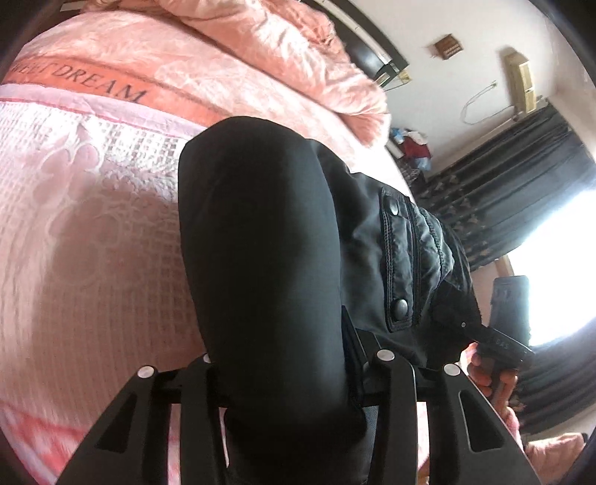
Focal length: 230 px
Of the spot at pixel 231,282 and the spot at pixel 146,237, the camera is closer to the spot at pixel 231,282.
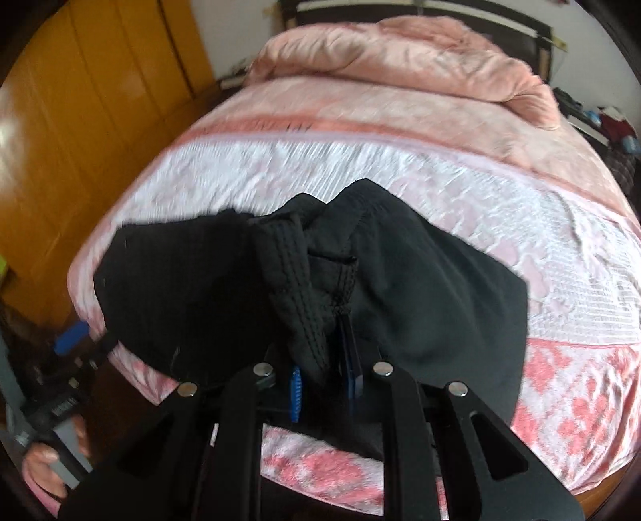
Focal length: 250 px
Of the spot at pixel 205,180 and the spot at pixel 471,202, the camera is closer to the spot at pixel 471,202.
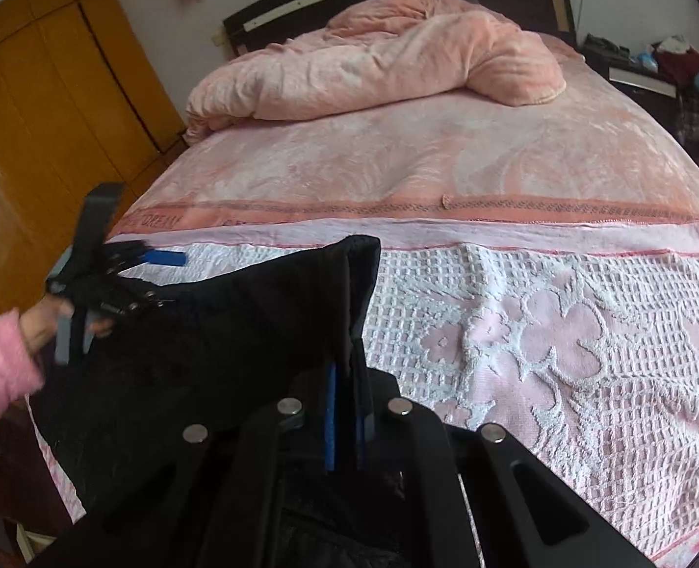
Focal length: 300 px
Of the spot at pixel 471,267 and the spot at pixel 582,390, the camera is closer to the spot at pixel 582,390.
